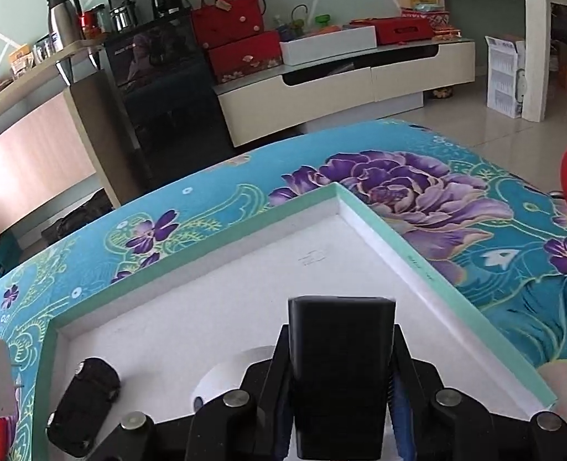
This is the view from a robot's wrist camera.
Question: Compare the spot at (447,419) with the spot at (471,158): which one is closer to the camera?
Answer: spot at (447,419)

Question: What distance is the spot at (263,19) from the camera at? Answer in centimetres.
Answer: 126.2

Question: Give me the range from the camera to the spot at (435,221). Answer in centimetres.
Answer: 25.1

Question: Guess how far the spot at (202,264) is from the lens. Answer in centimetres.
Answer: 27.4

